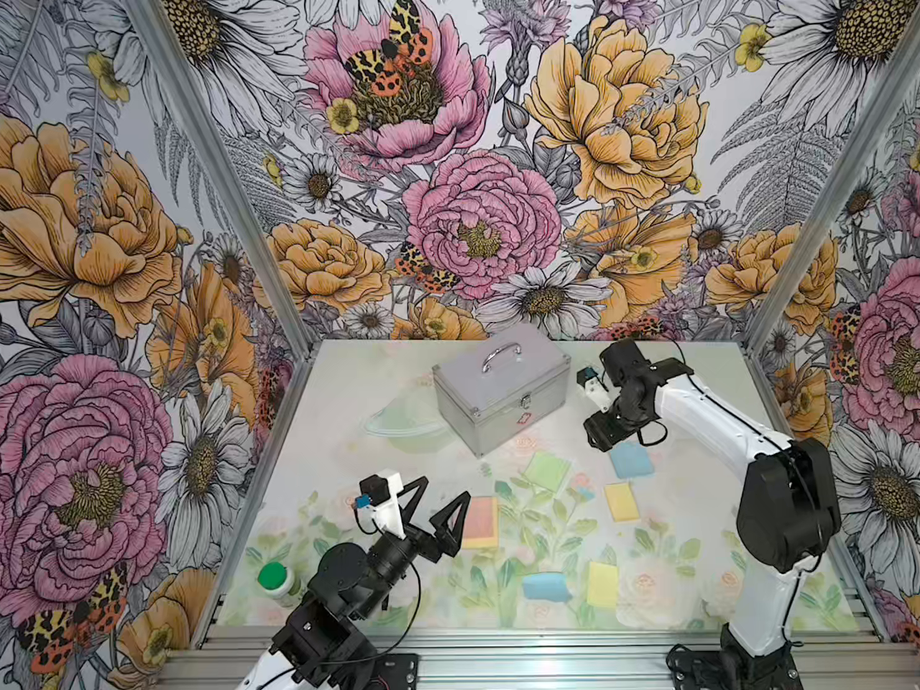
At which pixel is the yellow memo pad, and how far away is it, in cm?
(603, 588), 85.1 cm
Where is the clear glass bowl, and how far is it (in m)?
(416, 423), 1.080 m
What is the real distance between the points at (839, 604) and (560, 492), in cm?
52.6
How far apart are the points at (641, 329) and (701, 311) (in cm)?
15.3
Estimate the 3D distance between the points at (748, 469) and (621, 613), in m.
0.438
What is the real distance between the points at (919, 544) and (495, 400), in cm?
75.6
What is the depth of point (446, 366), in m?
0.979
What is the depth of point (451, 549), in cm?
65.5
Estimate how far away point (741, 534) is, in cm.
55.7
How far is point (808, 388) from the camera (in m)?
1.065
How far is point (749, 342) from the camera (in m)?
1.259
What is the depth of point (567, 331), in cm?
125.8
